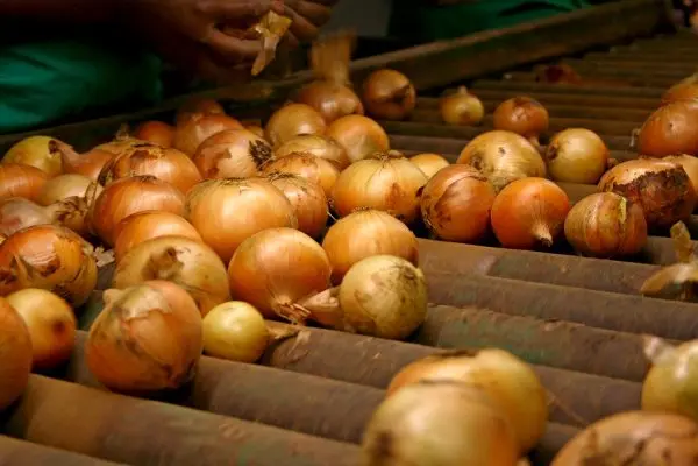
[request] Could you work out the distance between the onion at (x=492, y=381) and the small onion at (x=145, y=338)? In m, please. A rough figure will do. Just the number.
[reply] 0.21
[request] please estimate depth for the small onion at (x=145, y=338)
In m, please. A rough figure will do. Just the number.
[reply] 0.89
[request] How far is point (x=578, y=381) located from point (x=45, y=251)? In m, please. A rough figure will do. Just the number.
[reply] 0.36
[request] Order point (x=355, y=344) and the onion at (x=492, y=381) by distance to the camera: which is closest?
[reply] onion at (x=492, y=381)
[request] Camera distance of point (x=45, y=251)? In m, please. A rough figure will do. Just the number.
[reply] 1.02
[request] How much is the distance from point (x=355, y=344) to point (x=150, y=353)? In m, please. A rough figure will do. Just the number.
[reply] 0.14
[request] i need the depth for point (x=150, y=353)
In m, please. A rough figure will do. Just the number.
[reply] 0.89
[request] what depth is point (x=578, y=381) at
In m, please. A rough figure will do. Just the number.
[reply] 0.90
